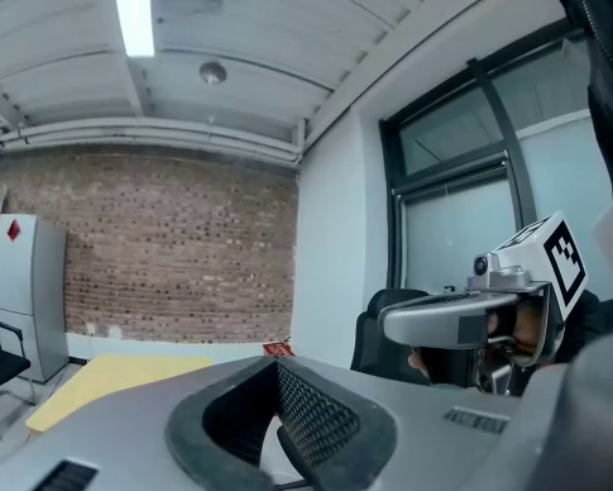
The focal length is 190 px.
- How far does the surface at <196, 233> sit from the table @ <119, 380>?
- 1.6 m
- Tell me if the table @ <119, 380> is farther away than the surface at <273, 156>. (yes/no)
- no
- Compute the depth of the surface at <196, 118> in camera coordinates.
- 1.8 m
- What's the camera depth reading for the surface at <243, 309>?
- 1.9 m
- From the camera, how far is the surface at <196, 233>?
- 1.8 m
- please estimate depth for the surface at <215, 162>
- 1.9 m
- I'm wondering how far the surface at <240, 233> is from the surface at <243, 309>.
- 0.8 m
- If you measured straight from the surface at <215, 162> to the surface at <273, 156> with a ruler, what would you get?
- 0.7 m
